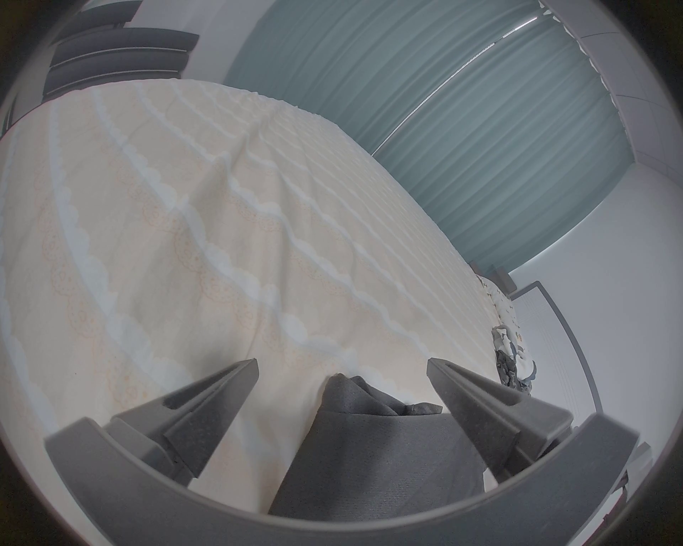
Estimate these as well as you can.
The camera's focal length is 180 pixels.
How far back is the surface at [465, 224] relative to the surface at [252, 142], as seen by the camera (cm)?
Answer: It's 115.7 cm farther away.
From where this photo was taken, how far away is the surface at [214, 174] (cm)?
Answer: 14.2 cm.
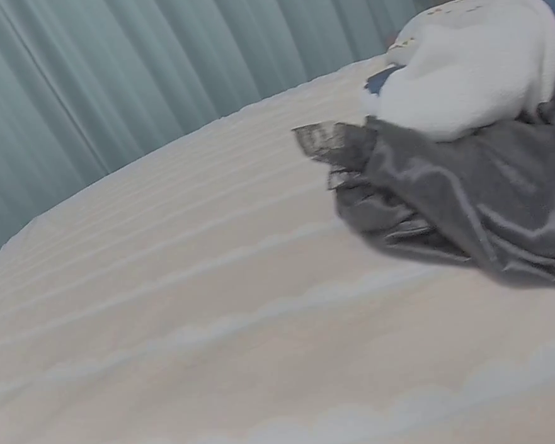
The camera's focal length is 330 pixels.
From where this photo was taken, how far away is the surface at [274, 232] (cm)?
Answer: 26.0 cm.
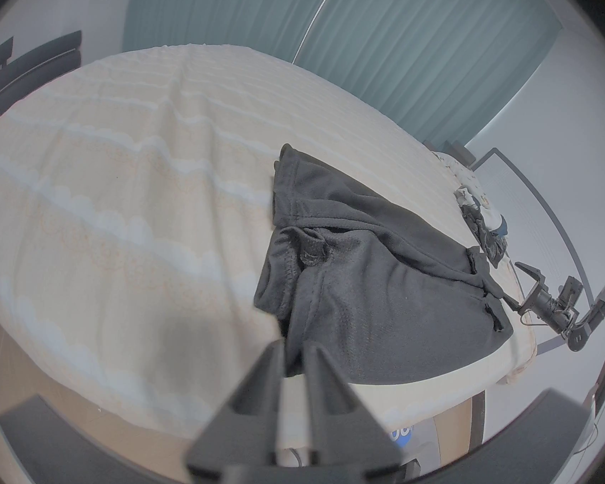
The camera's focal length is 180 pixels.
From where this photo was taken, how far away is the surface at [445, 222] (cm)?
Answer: 36.2 cm.
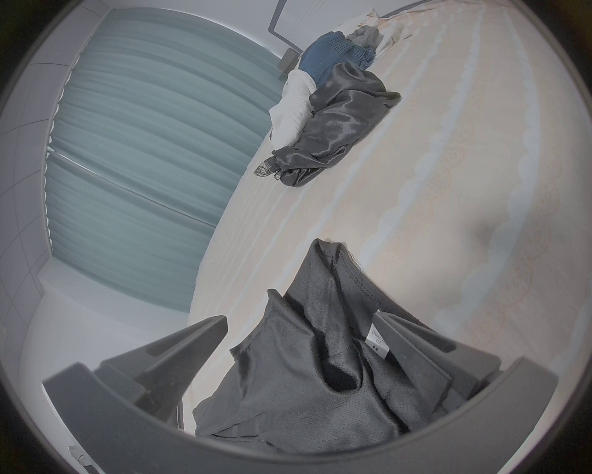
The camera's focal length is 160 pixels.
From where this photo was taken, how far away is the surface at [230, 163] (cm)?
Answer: 131.8 cm.
